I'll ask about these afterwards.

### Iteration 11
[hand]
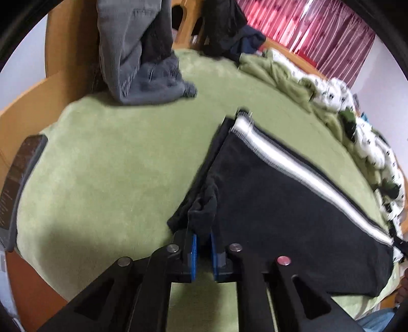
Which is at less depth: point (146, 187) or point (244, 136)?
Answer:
point (146, 187)
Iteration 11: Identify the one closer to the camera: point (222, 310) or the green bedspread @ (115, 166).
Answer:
point (222, 310)

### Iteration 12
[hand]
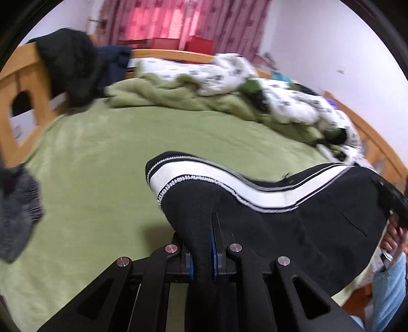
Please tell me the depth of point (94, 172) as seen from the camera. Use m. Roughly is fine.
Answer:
0.32
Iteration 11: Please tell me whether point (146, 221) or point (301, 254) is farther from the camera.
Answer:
point (301, 254)
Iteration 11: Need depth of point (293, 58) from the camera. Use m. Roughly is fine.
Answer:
0.65
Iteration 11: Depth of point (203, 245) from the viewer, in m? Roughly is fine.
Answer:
0.10
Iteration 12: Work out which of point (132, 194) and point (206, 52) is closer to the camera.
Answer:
point (132, 194)
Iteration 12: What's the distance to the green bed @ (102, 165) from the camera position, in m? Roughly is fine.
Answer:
0.34
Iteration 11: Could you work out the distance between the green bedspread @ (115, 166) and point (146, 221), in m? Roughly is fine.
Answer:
0.06
